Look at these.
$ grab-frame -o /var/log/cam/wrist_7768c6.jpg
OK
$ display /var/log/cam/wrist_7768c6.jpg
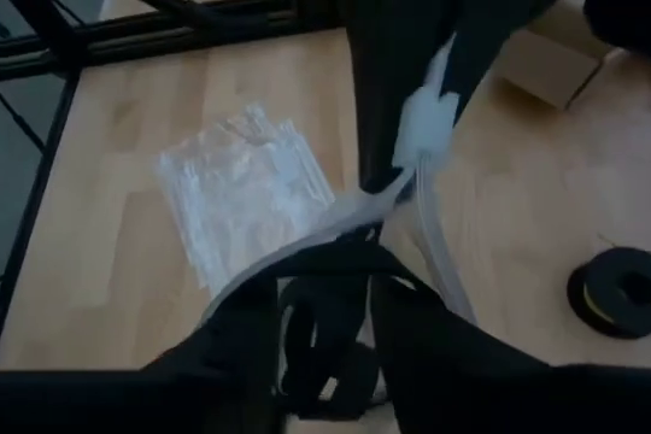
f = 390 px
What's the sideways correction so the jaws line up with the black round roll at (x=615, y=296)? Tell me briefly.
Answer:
My estimate is 24.6 centimetres to the right.
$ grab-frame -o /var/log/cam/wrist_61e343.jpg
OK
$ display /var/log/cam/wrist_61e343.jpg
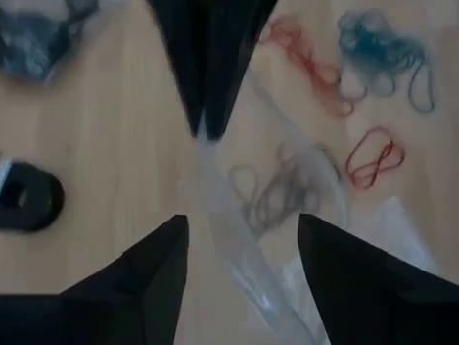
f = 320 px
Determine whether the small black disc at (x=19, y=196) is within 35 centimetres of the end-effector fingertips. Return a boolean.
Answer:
true
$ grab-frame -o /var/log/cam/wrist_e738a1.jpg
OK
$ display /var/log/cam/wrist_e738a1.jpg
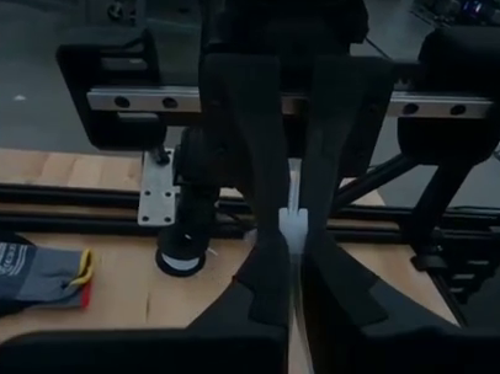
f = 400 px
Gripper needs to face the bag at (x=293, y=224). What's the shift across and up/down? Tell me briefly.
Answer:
Roughly 0.1 centimetres to the left and 0.6 centimetres up.
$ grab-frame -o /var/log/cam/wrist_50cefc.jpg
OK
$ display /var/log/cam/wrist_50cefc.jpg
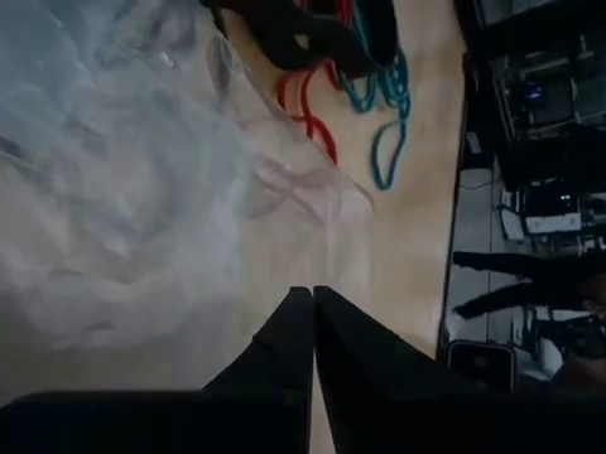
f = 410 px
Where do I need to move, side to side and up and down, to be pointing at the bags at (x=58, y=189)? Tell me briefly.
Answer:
Slide 6.2 centimetres to the left and 3.1 centimetres up.
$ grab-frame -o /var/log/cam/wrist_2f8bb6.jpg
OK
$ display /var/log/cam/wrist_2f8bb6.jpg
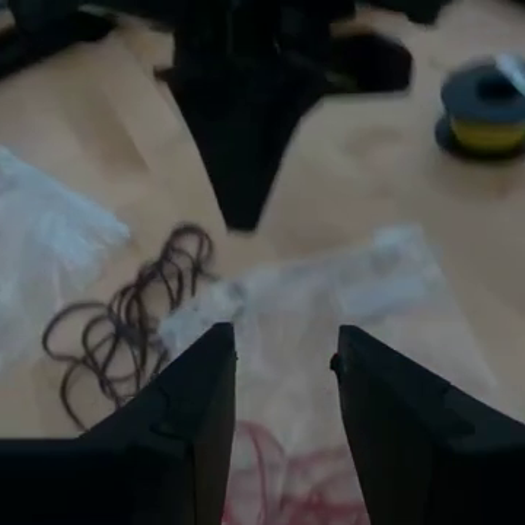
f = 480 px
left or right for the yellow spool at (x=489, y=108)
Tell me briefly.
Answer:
That's right.
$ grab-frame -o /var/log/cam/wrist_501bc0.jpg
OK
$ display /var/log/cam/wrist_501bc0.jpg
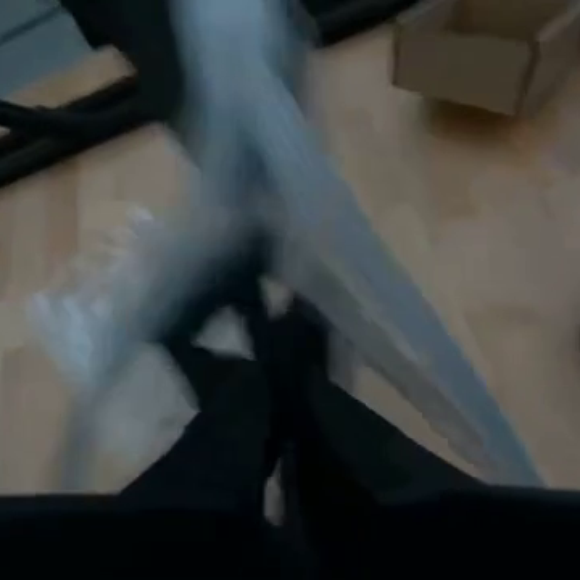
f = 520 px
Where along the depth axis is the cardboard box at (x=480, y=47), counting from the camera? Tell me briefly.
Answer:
I'd say 36.4 centimetres.
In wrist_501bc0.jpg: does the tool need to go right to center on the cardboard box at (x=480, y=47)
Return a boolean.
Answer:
true
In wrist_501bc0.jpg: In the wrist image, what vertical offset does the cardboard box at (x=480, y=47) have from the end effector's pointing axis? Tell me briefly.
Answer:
Looks like 8.9 centimetres up.
